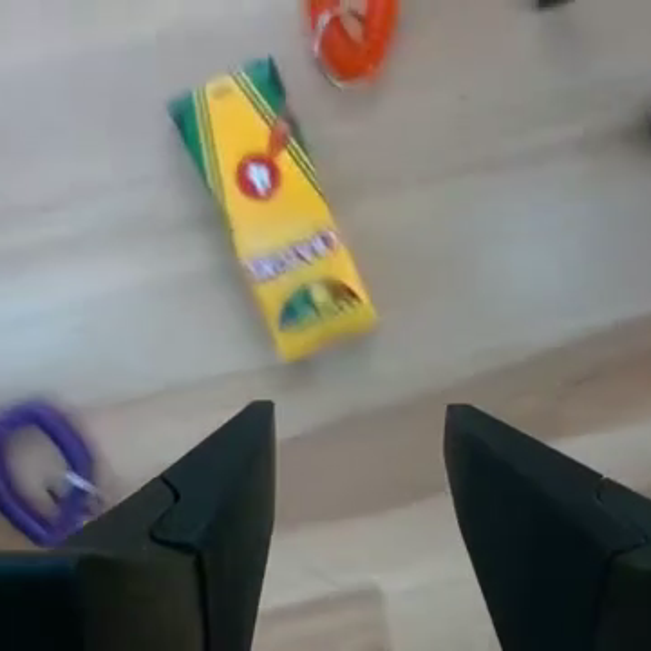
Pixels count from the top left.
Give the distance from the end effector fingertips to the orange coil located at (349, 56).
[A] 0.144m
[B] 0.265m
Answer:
[A] 0.144m
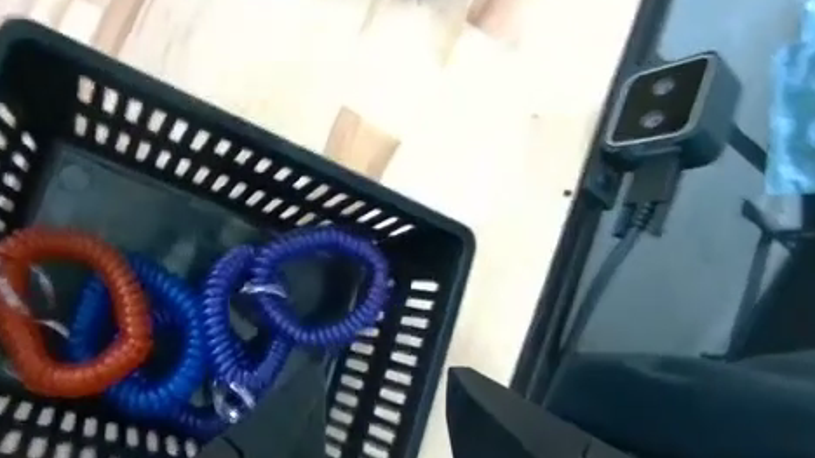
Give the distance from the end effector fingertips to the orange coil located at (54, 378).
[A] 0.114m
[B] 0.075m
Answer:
[A] 0.114m
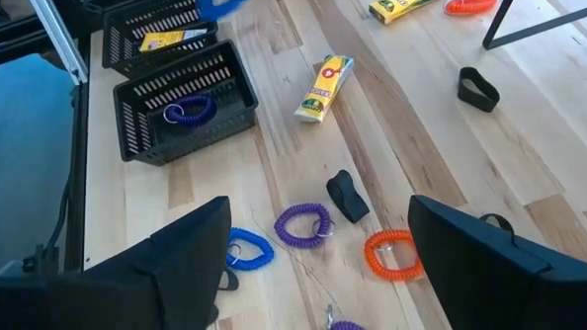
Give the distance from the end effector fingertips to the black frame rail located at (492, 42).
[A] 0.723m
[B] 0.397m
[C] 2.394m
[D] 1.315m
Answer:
[B] 0.397m
